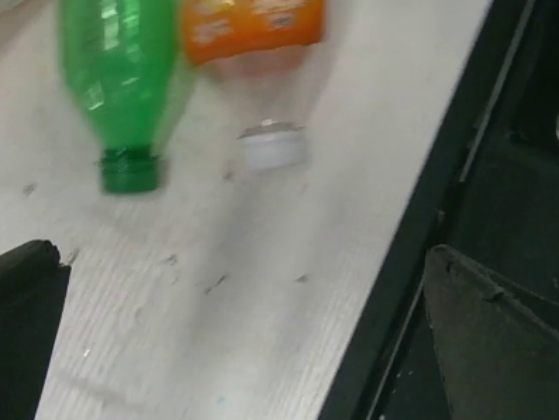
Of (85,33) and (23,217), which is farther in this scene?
(23,217)

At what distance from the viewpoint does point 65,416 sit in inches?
12.63

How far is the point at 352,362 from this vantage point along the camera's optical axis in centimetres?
33.7

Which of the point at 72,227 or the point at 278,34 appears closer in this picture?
the point at 278,34

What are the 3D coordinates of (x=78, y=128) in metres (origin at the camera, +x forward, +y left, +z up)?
(0.331, 0.111, 0.045)

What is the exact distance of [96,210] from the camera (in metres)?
0.329

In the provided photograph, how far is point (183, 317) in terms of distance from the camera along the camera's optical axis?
0.330 metres

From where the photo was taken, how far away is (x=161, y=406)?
32.6cm

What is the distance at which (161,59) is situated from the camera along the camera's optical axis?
0.940 feet

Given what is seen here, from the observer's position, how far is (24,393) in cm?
12.5

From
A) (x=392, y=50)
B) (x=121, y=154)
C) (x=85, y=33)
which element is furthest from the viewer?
(x=392, y=50)

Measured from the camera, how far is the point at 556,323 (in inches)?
3.74

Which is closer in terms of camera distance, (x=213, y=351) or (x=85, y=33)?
(x=85, y=33)

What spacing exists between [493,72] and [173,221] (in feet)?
0.667

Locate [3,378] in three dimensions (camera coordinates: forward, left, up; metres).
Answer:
(0.115, 0.052, -0.032)

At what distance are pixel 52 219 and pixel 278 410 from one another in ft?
0.523

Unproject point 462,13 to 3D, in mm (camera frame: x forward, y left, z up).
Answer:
(357, -108, 116)

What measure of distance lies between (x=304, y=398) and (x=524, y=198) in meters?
0.167

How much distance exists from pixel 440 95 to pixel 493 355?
268 mm

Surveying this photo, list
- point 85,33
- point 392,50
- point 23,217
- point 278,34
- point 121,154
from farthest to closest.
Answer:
point 392,50, point 23,217, point 121,154, point 85,33, point 278,34

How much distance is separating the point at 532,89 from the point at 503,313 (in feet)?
0.949

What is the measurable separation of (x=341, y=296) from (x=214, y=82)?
138 mm

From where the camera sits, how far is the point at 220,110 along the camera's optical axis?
1.112 ft
